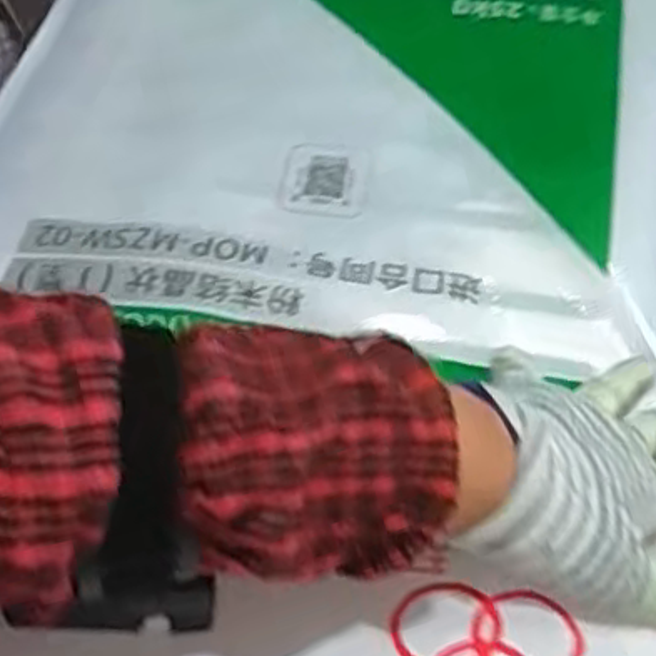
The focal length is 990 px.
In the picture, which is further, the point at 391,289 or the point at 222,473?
the point at 391,289

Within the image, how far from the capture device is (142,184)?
546mm

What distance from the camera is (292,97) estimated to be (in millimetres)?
569

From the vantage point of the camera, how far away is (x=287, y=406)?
29.3 cm

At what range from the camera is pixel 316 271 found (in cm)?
50.5

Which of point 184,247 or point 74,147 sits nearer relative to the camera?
point 184,247

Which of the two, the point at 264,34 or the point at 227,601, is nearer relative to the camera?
the point at 227,601

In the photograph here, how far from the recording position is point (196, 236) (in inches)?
20.24

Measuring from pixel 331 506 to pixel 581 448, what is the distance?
0.112m

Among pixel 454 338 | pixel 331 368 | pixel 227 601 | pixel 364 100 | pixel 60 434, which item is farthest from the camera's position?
pixel 364 100

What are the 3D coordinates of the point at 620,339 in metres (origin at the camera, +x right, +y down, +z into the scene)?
(0.143, 0.006, 0.478)

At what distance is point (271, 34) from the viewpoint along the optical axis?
603 millimetres

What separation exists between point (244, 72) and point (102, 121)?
0.085m

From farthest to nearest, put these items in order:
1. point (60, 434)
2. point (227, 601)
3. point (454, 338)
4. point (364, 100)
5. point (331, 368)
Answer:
point (364, 100) → point (454, 338) → point (227, 601) → point (331, 368) → point (60, 434)

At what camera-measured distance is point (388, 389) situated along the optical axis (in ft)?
0.996

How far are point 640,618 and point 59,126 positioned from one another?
414 mm

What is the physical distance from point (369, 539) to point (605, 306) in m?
0.229

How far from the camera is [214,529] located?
0.949 ft

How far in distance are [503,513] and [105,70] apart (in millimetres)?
390

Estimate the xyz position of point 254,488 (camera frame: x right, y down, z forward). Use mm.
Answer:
(-21, 45, 282)

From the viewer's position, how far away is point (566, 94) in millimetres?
569

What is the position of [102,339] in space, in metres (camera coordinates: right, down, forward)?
(-0.061, 0.003, 0.274)

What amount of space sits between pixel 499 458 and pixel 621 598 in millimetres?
71
